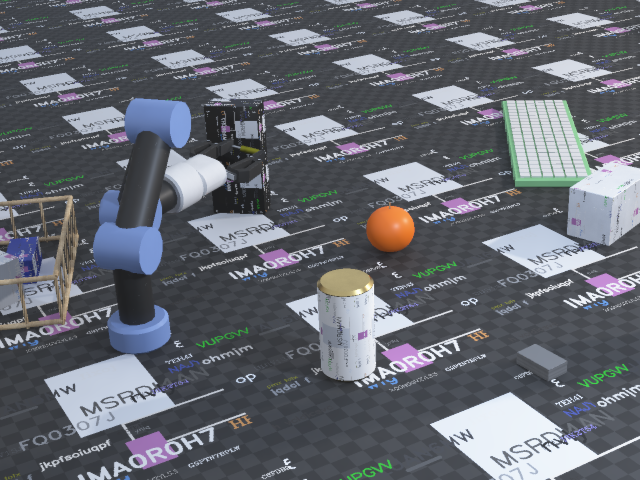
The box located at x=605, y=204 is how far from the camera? Estimated at 1.50 m.
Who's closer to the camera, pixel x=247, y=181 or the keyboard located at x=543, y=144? That would be pixel x=247, y=181.
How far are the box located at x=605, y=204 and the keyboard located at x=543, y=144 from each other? Estimated: 0.39 m.
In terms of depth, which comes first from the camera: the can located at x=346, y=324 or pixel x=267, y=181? That's the can located at x=346, y=324.
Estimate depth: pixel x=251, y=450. Around 1.12 m.
